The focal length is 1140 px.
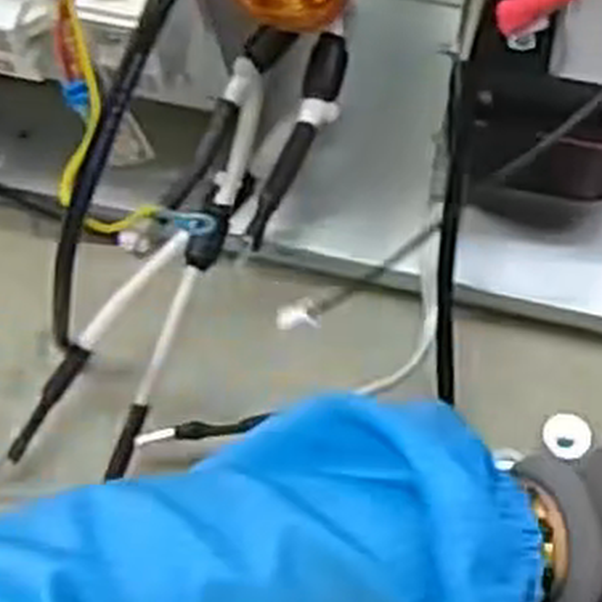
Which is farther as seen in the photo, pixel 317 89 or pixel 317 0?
pixel 317 89

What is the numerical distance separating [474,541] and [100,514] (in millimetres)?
120

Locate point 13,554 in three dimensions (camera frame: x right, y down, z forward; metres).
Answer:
(-0.083, 0.073, 0.342)

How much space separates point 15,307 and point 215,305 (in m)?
0.096

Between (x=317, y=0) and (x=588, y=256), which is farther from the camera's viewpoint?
(x=588, y=256)

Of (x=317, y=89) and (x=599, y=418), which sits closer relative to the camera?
(x=317, y=89)

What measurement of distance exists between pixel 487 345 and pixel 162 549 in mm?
215

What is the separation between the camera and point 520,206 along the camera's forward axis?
0.550 meters

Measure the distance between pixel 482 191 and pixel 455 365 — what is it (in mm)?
90

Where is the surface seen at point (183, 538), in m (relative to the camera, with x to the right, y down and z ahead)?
(-0.036, 0.074, 0.366)

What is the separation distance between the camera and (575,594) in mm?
408

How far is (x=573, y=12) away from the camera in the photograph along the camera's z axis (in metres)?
0.486

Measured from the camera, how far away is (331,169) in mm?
704

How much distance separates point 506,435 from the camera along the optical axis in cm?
51.4

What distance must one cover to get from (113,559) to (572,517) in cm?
16.6

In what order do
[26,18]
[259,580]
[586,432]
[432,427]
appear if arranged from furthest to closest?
[586,432] > [26,18] > [432,427] > [259,580]

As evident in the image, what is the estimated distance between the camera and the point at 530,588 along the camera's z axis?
39.7cm

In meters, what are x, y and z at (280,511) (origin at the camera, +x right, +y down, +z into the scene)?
(-0.007, 0.069, 0.383)

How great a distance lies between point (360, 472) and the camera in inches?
15.66

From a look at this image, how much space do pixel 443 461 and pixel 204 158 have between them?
152 mm

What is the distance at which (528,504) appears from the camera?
408 millimetres

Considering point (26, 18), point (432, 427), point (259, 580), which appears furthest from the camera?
point (26, 18)

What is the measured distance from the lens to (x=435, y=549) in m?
0.383
